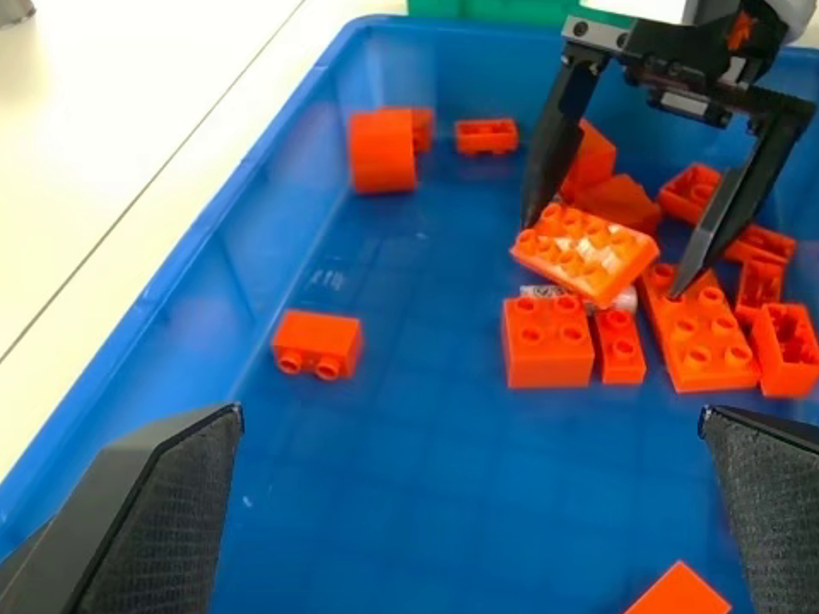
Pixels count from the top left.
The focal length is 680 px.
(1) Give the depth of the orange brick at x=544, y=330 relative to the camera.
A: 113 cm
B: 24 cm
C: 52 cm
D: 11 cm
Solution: B
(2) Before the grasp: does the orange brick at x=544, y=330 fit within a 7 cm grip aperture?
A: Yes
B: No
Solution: A
